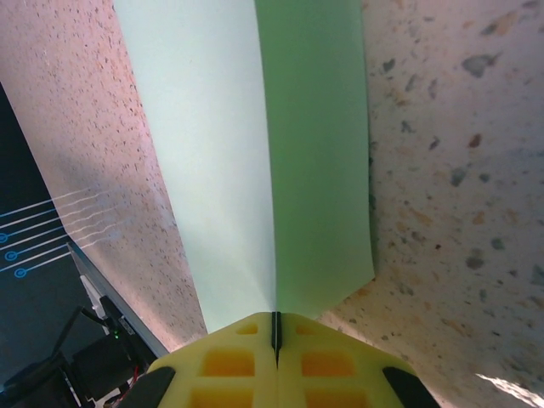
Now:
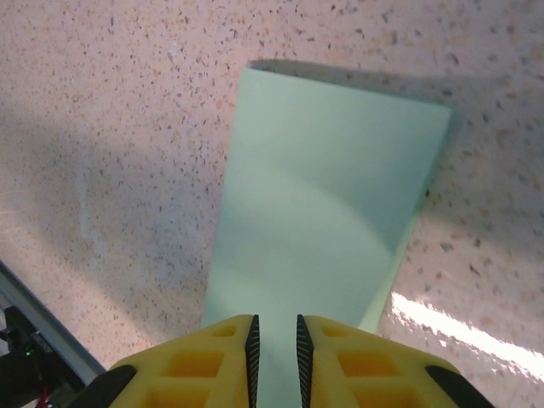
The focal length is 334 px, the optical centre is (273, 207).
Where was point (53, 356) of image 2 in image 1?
[136, 337]
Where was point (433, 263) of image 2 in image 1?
[456, 118]
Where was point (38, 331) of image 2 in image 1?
[123, 315]
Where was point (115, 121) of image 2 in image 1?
[78, 80]
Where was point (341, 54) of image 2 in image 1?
out of view
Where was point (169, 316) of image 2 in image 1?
[183, 290]
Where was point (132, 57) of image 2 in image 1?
out of view
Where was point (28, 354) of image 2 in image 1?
[117, 337]
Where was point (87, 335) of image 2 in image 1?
[146, 317]
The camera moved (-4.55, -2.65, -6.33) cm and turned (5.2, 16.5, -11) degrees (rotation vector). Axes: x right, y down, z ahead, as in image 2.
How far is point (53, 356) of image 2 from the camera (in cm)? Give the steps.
Same point in image 1: (136, 337)
Lens distortion: small
Corrected for the turn = (136, 337) rotated by (-5.2, -16.5, 11) degrees = (-39, 358)
Shift in x = -39 - 53 = -92 px
Pixels from centre = -39 - 273 = -312 px
Depth = (focal length * move right - pixels from centre * move ahead) / shift = (334 * (-4.55) - (-312) * (-6.33)) / (-92) = (-1519.7 - 1974.96) / (-92) = -3494.66 / (-92) = 38.0 cm
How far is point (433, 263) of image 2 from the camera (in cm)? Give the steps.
Same point in image 1: (456, 118)
Lens distortion: small
Corrected for the turn = (456, 118) rotated by (-5.2, -16.5, 11) degrees = (353, 181)
Shift in y = 181 - 263 = -82 px
Pixels from centre = 181 - 207 = -26 px
Depth = (focal length * move down - pixels from centre * move ahead) / shift = (334 * (-2.65) - (-26) * (-6.33)) / (-82) = (-885.1 - 164.58) / (-82) = -1049.68 / (-82) = 12.8 cm
